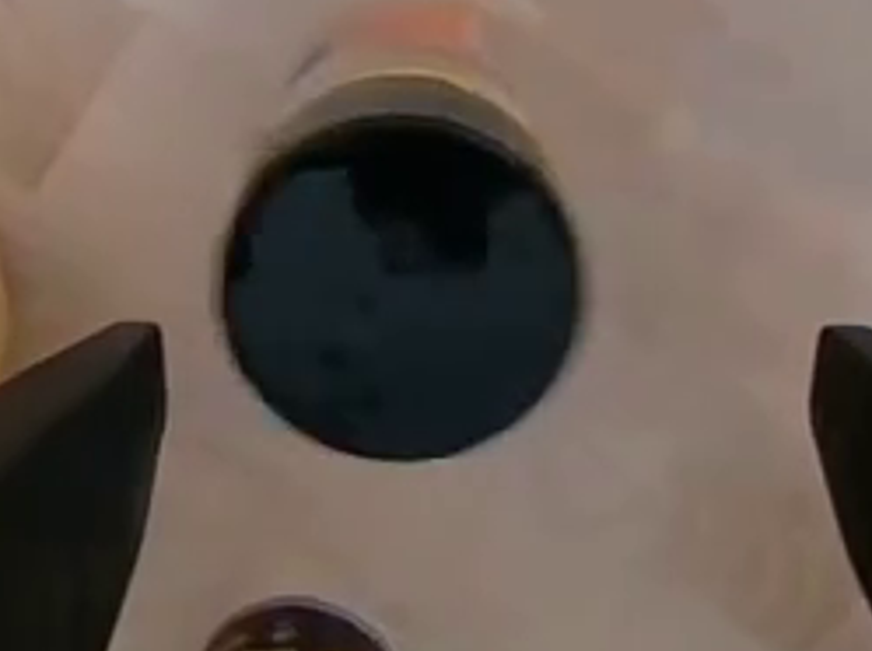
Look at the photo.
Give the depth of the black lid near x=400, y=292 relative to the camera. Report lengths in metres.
Around 0.13 metres.
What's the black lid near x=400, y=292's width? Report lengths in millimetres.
Around 42 millimetres.
